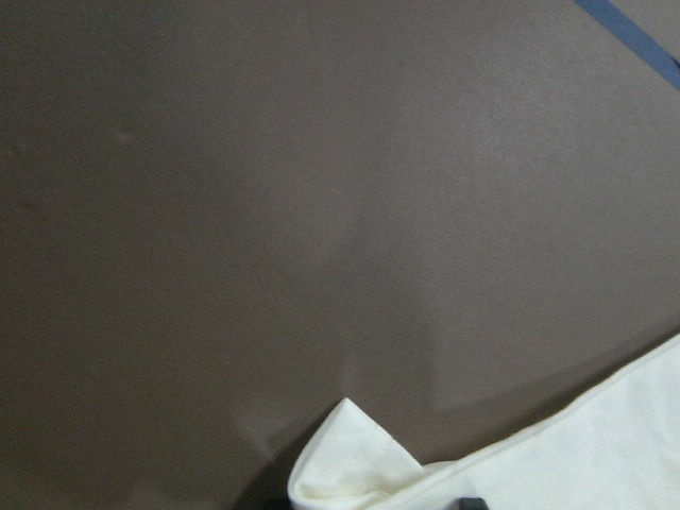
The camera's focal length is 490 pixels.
depth reading for the surface at (216, 83):
6 inches
depth reading for the surface at (169, 428):
6 inches
depth reading for the surface at (17, 300):
5 inches
depth reading for the surface at (367, 286):
6 inches
depth reading for the surface at (257, 371):
6 inches
depth reading for the surface at (216, 198):
6 inches
3D dist the surface at (257, 371) to the surface at (55, 426):
2 inches
depth reading for the surface at (55, 426):
6 inches
